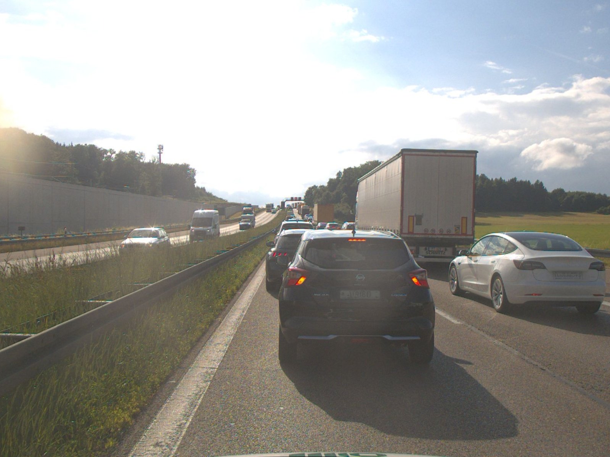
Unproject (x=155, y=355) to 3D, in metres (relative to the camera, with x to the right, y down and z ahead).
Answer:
(-1.51, 1.23, 6.24)

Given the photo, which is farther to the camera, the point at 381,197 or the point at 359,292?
the point at 381,197

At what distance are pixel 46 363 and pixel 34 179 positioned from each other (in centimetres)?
6027

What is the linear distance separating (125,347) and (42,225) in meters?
60.5

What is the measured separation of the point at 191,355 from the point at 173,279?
2187 mm

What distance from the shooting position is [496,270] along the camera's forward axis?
38.0 feet

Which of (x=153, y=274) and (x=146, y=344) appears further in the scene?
(x=153, y=274)

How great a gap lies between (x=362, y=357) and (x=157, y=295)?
3.10 metres

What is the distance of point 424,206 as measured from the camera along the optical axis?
20910 mm

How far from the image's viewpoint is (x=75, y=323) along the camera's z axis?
5045mm

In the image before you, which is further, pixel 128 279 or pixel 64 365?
pixel 128 279

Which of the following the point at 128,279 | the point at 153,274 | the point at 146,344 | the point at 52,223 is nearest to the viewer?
the point at 146,344

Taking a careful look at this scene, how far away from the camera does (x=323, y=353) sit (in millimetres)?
6859

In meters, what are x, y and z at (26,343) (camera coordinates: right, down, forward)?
(-1.87, 0.74, 4.14)

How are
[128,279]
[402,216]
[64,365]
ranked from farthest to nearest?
[402,216] > [128,279] > [64,365]

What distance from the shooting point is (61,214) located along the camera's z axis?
66.3 meters

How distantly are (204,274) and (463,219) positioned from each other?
10909mm

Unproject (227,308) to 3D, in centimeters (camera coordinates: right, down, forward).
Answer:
(-142, 140, 1129)

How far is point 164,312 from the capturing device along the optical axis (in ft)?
25.3

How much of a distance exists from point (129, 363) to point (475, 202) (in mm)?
17202

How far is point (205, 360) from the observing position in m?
7.19

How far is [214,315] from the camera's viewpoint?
1025 cm

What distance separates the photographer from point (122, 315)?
666cm
